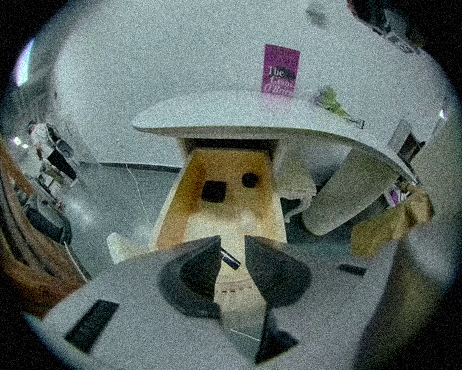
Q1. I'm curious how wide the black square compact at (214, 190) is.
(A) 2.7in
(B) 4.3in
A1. (A)

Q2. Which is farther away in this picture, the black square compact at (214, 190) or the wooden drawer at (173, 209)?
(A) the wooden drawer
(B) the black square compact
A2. (B)

